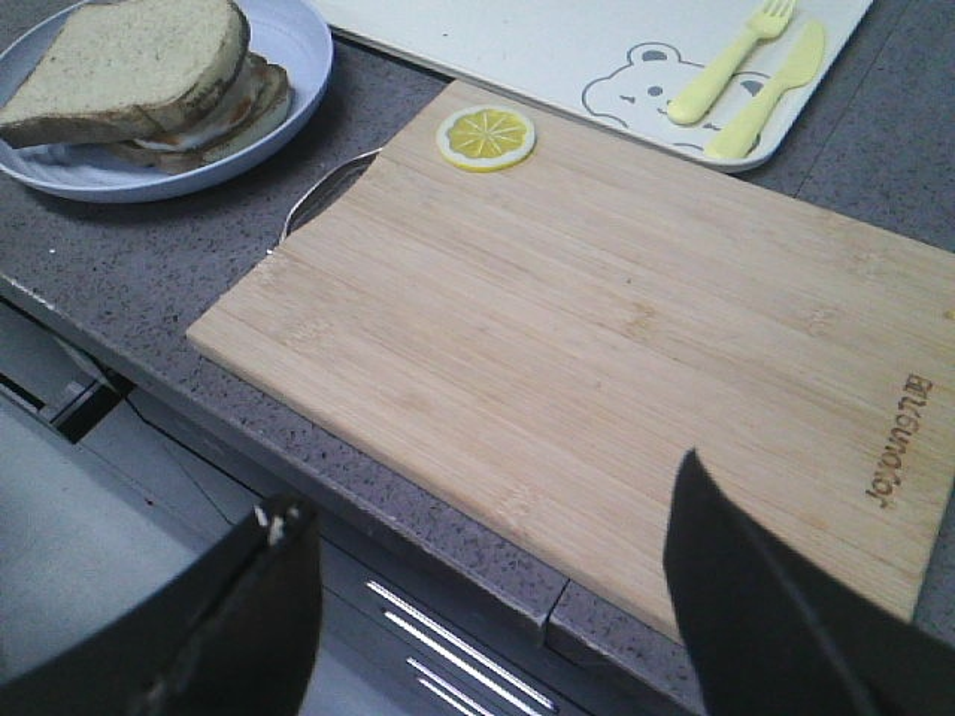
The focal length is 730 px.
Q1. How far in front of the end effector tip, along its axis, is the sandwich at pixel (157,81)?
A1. 33.4cm.

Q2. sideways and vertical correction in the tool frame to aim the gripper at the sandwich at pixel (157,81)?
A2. 18.0cm to the left, 6.2cm up.

